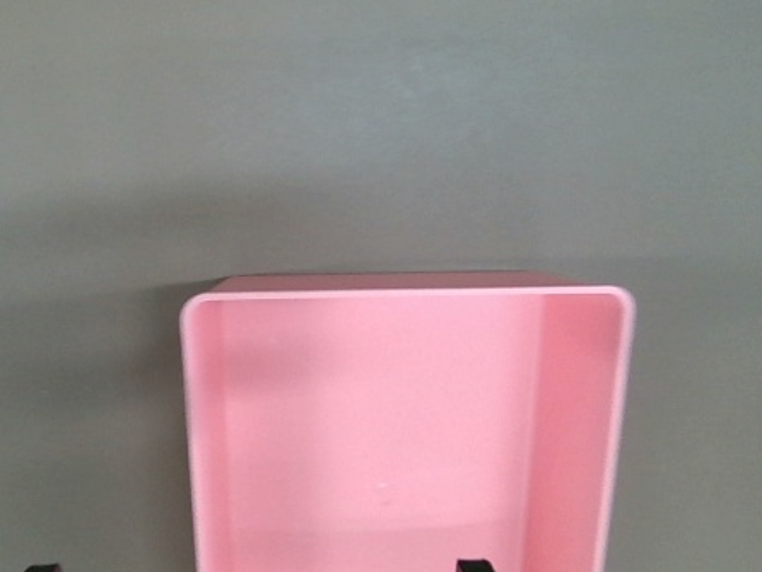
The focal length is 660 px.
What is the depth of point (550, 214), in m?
0.434
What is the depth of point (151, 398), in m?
0.461
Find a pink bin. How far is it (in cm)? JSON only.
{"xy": [390, 427], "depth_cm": 47.1}
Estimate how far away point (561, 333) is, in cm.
42.7
